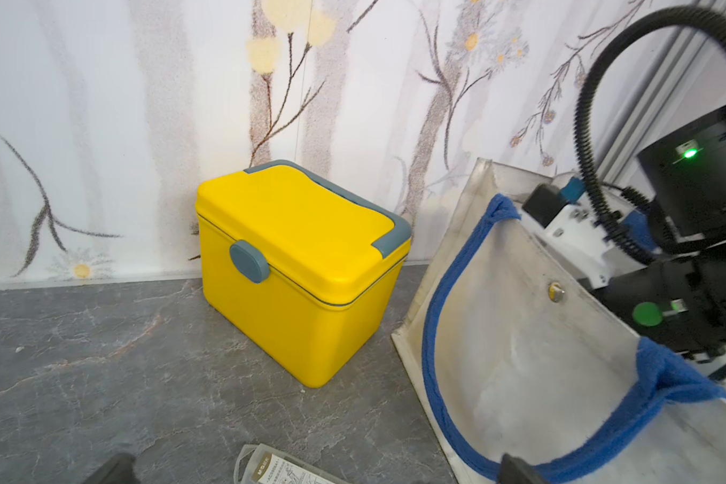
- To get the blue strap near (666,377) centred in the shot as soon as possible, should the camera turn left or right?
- Right
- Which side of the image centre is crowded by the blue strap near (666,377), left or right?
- Right
